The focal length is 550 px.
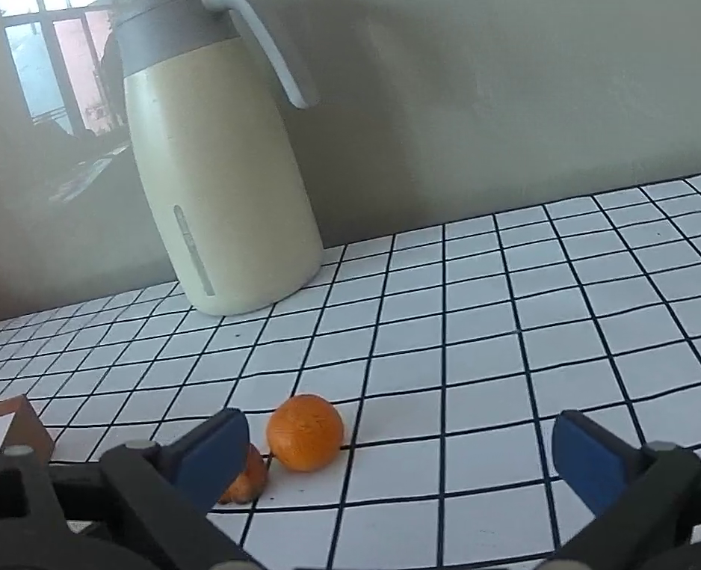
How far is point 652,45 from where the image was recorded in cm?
42.4

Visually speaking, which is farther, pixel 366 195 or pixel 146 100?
pixel 366 195

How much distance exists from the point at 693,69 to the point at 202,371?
19.79 inches

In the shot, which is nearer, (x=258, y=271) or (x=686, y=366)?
(x=686, y=366)

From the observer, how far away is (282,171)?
0.44 metres

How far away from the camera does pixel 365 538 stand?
22.3cm

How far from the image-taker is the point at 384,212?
1.776 feet

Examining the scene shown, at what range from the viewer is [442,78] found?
47.7 centimetres

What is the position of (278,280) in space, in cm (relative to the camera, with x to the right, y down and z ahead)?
(-5.8, -0.3, 45.0)

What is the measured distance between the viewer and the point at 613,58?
438 millimetres

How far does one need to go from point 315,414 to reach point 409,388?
6.8 centimetres

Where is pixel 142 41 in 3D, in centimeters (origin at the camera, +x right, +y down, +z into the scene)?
(-16.2, -18.4, 37.8)

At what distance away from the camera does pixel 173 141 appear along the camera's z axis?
1.317 feet

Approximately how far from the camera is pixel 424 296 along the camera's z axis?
39.6 centimetres

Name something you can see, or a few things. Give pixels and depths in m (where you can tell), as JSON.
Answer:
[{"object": "mandarin", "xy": [304, 432], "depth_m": 0.259}, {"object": "wrinkled fruit", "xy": [248, 481]}]

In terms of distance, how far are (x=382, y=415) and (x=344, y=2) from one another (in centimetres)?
36.6

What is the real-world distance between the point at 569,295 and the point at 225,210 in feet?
0.84

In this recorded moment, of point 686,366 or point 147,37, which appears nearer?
point 686,366
